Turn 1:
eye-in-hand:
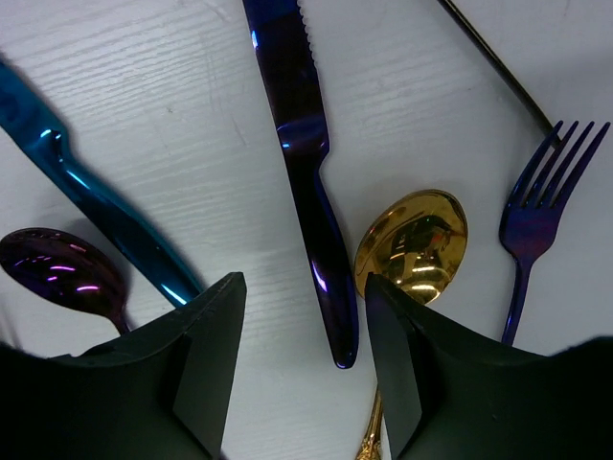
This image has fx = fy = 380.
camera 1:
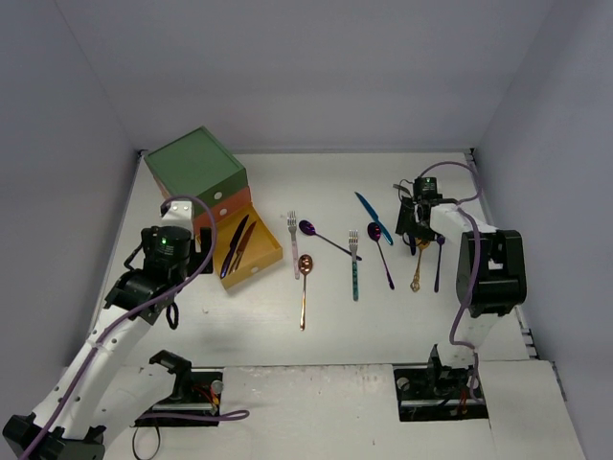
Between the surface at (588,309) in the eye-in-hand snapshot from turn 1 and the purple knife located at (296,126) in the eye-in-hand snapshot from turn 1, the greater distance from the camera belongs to the surface at (588,309) in the eye-in-hand snapshot from turn 1.
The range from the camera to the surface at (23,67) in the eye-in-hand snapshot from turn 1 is 14 centimetres.
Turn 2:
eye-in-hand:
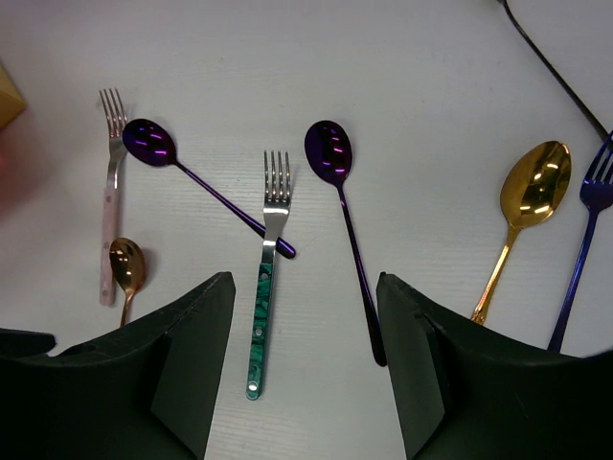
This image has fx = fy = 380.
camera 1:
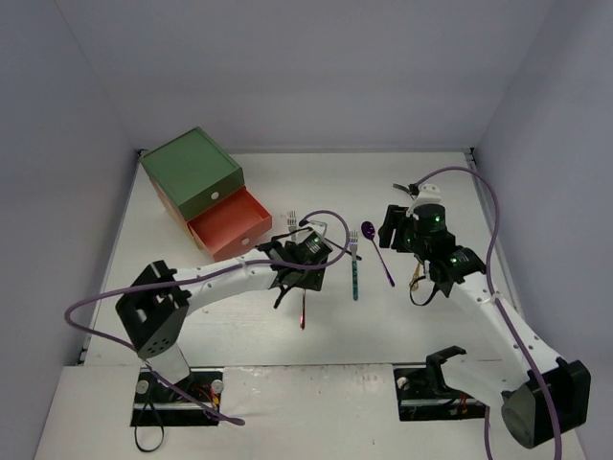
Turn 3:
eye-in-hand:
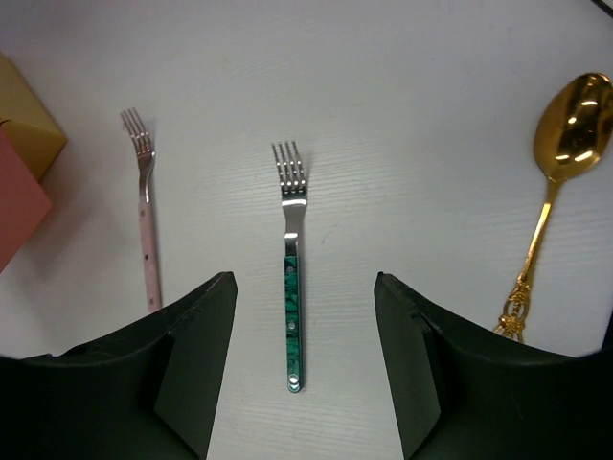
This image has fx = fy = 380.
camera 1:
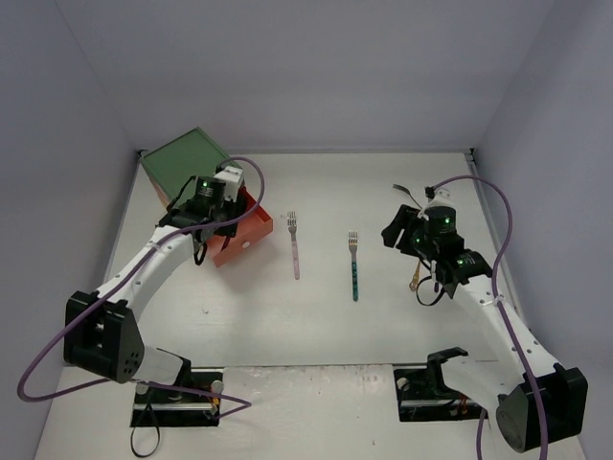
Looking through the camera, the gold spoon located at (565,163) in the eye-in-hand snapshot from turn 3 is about 24 centimetres away.
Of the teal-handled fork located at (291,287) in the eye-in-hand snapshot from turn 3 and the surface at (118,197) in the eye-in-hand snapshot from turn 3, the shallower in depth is the teal-handled fork located at (291,287) in the eye-in-hand snapshot from turn 3.
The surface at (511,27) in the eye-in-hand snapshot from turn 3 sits 28 centimetres from the camera.
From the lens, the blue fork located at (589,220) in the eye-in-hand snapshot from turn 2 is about 29 centimetres away.
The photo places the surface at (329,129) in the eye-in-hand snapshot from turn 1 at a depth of 15 centimetres.
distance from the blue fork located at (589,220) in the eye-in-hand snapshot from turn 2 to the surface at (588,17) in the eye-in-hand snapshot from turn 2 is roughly 17 centimetres
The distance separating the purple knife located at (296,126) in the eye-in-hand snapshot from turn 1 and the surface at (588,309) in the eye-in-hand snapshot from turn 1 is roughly 16 centimetres.
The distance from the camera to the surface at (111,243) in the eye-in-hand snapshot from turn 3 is 42 centimetres.
